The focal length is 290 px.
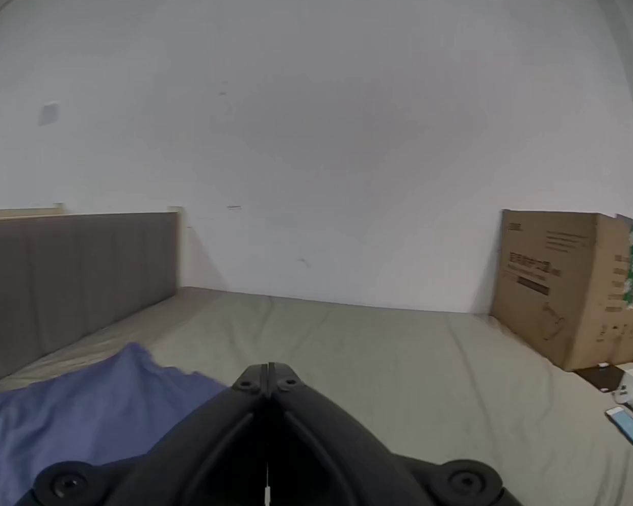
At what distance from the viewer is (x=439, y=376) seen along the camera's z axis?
0.699m

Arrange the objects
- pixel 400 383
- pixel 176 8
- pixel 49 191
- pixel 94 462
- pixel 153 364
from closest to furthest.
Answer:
pixel 94 462
pixel 153 364
pixel 400 383
pixel 176 8
pixel 49 191

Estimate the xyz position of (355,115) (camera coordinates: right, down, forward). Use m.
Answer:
(0.189, -0.603, 1.198)

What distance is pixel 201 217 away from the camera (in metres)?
1.277

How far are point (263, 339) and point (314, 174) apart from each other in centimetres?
73.9

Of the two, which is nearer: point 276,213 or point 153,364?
point 153,364

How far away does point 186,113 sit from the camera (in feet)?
3.942

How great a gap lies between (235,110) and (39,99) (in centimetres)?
153.3

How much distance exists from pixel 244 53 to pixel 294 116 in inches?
16.89

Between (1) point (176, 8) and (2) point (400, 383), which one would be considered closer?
(2) point (400, 383)

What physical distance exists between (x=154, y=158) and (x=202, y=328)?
3.021 feet

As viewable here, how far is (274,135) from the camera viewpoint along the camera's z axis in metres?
1.220

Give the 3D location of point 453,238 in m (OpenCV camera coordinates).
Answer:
(0.636, -0.064, 1.261)

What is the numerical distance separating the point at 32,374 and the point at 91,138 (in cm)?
139.8

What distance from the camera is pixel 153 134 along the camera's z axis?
1.215 m

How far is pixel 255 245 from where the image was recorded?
1.290 metres

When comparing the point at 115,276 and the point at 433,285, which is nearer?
the point at 115,276

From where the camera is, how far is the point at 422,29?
1122 millimetres

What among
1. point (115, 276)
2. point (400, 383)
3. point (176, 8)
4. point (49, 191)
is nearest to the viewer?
point (400, 383)

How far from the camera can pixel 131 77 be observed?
115.6 cm

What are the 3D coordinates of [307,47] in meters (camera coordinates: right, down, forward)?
(-0.002, -0.969, 1.152)

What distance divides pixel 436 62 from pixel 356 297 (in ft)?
3.917

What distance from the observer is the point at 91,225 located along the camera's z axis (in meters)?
0.658
